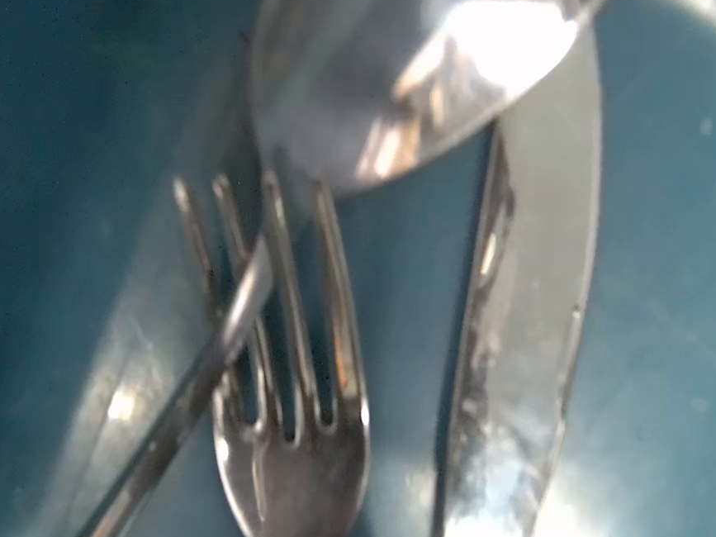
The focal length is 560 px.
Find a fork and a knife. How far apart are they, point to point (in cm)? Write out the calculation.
Fork: pixel (291, 469), depth ≈ 8.5 cm
Knife: pixel (526, 330), depth ≈ 7.9 cm
Difference across the image ≈ 3.9 cm
Depth difference = 8.5 - 7.9 = 0.6 cm
Total distance = √(difference across the image² + depth difference²) = √(3.9² + 0.6²) = 3.9 cm
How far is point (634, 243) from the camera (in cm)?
7.5
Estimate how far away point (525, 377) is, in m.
0.081
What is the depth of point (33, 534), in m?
0.093
